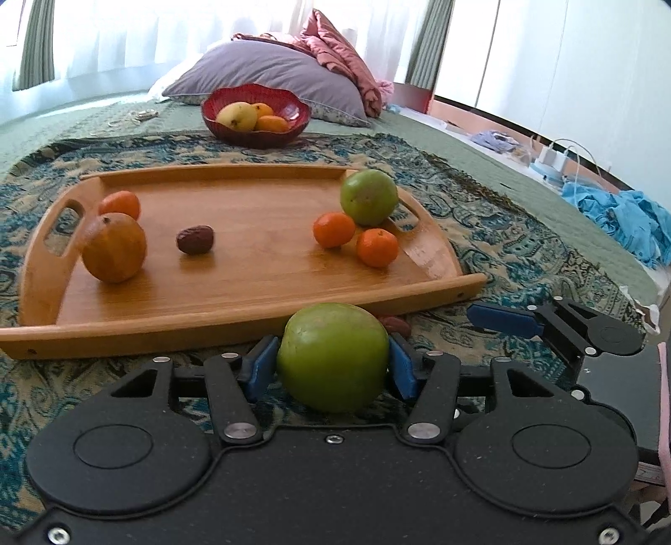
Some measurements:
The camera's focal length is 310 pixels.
The green fruit at x=334, y=349 is approximately 4.7 cm in width.
The image puts the green fruit at x=334, y=349 at a depth of 12.4 cm.
Of the red bowl at x=285, y=103 and the purple pillow at x=234, y=63, the shallower in depth is the red bowl.
